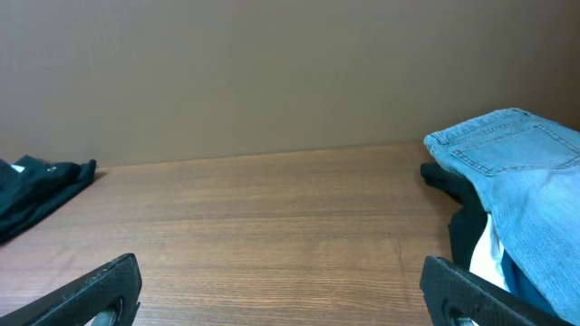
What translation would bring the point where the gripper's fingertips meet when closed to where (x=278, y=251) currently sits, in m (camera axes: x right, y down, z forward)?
(-0.011, 0.078, 0.277)

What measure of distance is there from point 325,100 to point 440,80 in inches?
8.32

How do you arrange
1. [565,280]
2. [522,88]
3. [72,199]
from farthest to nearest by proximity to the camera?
[72,199] → [522,88] → [565,280]

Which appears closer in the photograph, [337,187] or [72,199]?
[337,187]

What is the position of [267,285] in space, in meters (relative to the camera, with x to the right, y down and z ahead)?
(-0.022, 0.137, 0.325)

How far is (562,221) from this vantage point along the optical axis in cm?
28.6

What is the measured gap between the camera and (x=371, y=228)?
0.39 metres

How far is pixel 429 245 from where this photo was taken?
1.130 feet

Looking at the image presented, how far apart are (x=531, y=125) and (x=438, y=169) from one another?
0.529 ft

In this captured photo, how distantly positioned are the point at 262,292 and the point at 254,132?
0.37 m

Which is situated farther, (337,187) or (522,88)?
(522,88)

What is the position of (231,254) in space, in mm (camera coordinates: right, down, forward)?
(-72, 119, 379)

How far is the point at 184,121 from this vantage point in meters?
0.63

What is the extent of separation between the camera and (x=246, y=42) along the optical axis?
0.53 m

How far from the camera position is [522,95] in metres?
0.53

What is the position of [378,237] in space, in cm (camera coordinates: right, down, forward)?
(11.4, 9.5, 36.8)

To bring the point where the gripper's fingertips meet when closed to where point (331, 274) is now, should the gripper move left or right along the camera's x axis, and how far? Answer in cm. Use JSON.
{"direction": "right", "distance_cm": 4.9}

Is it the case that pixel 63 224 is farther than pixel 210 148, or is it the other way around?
pixel 210 148

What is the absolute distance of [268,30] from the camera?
517 mm

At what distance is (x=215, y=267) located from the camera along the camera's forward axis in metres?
0.36

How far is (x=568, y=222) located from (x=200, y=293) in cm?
38.3

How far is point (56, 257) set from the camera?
422 millimetres

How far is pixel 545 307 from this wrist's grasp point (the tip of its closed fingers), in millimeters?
277

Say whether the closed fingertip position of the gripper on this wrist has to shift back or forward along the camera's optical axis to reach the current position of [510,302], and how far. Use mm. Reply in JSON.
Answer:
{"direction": "back", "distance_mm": 31}

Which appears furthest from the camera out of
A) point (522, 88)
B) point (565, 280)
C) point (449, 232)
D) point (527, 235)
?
point (522, 88)

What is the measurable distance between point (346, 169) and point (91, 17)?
544 mm

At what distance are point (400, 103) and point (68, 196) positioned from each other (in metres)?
0.68
